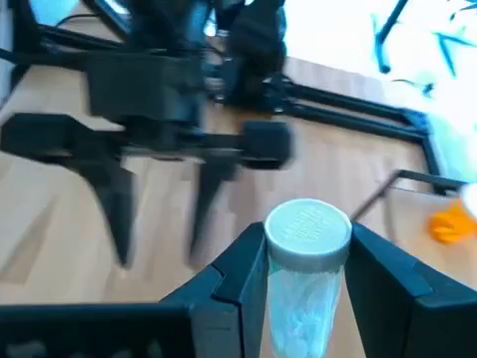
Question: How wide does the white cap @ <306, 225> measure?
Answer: 0.024 metres.

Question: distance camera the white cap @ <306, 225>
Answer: 0.095 metres.

